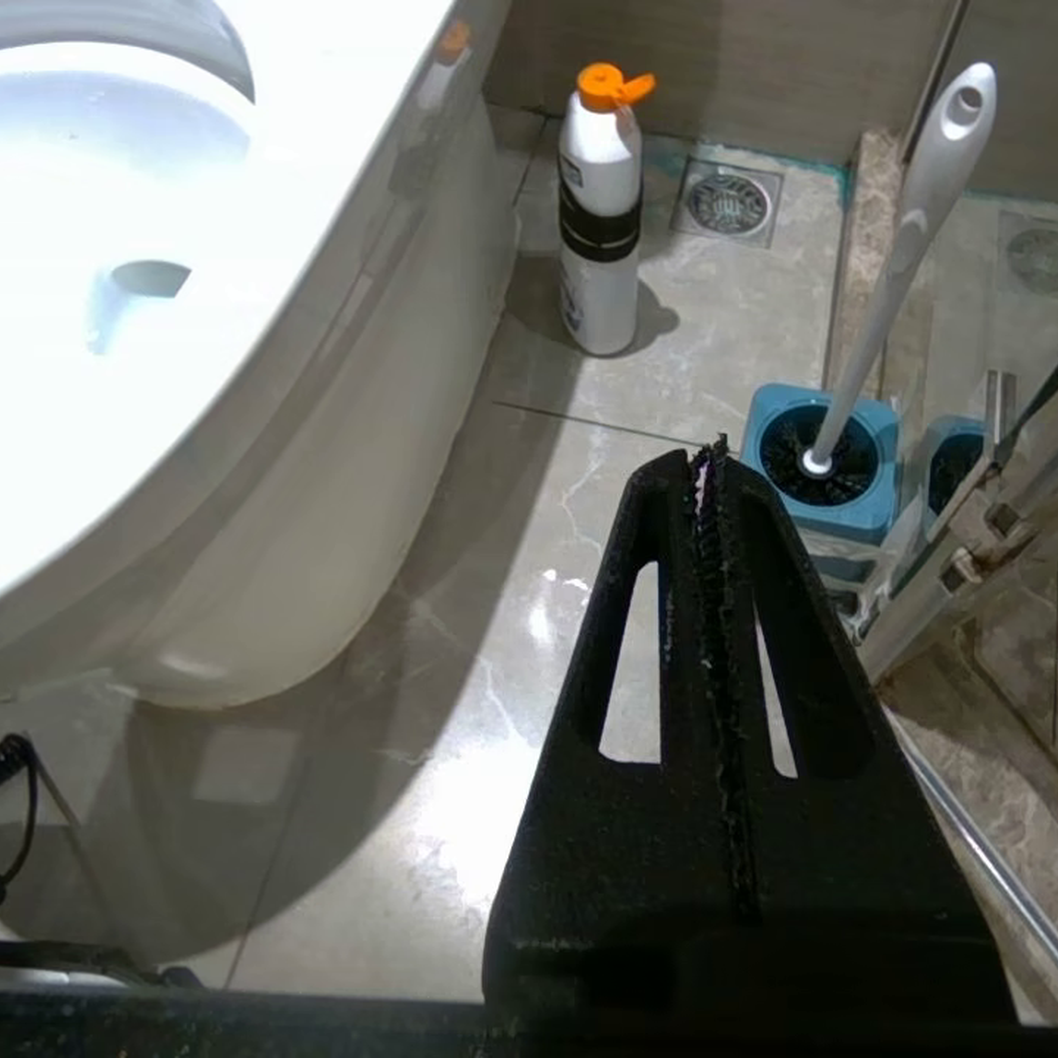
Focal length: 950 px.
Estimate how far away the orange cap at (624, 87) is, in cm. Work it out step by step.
Real span ≈ 5.1 cm
Endpoints: (578, 87), (654, 87)
Span in the image = 654 - 578 = 76 px
Depth = focal length * real span / span in the image = 950 * 5.1 / 76 = 63.8 cm
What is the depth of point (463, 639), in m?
0.710
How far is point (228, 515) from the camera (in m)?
0.448
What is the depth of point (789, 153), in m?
0.896
